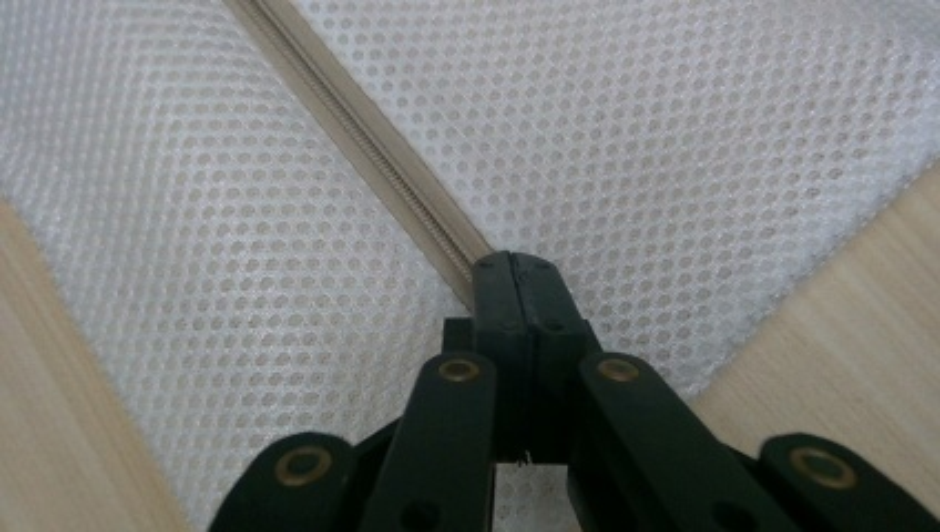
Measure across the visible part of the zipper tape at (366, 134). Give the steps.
Real span ≈ 1.2 cm
Edge pixels: (346, 155), (389, 120)
Span in the image = √((389 − 346)² + (155 − 120)²) = 55 px
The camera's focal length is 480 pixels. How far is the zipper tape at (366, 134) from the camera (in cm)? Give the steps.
Distance = focal length × real span ÷ span in the image = 480 × 1.2 ÷ 55 = 10.5 cm
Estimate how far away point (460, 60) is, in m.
0.122
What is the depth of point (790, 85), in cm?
9.8
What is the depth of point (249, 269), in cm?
9.9
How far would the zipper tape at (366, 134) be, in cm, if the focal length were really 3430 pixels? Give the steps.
Distance = focal length × real span ÷ span in the image = 3430 × 1.2 ÷ 55 = 74.8 cm
